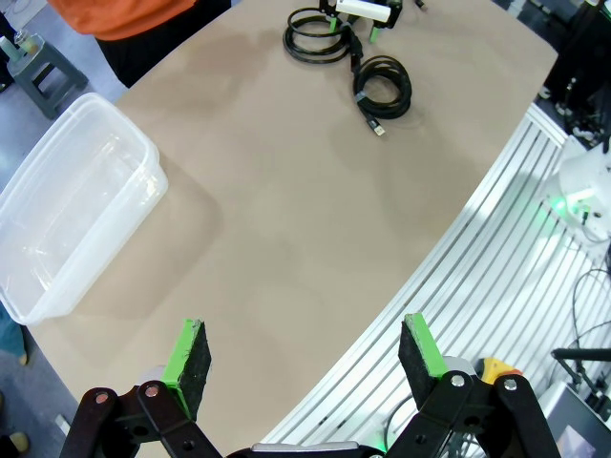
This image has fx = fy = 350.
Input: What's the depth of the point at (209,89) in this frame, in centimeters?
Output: about 55.7 centimeters
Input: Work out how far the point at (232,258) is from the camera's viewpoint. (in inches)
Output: about 19.3 inches
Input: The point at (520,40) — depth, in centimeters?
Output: about 58.5 centimeters
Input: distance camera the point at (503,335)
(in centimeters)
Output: about 59.3 centimeters
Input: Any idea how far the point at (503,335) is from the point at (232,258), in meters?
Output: about 0.538 meters
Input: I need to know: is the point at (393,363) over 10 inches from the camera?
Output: yep
